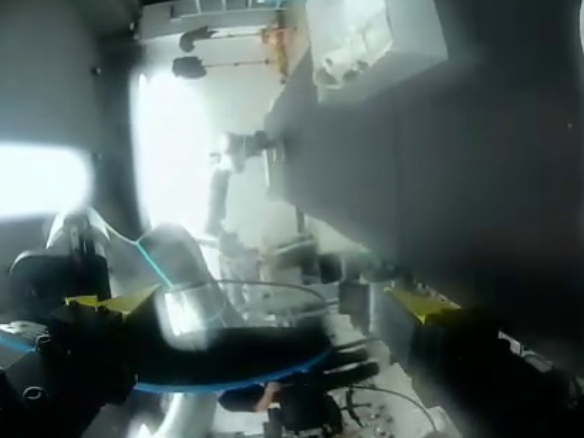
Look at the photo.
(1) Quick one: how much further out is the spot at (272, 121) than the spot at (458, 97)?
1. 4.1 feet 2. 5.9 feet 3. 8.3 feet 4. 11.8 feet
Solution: 2
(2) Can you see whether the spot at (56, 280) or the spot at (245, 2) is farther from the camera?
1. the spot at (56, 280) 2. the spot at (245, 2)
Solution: 2
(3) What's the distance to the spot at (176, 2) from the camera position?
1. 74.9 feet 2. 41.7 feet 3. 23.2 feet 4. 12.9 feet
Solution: 4
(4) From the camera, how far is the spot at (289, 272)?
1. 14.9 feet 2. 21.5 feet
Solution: 1
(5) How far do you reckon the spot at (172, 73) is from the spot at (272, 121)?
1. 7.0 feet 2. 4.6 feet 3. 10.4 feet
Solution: 3
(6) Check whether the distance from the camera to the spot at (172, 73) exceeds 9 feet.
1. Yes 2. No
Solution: 1
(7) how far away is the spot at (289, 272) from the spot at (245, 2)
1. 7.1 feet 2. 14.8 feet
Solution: 2
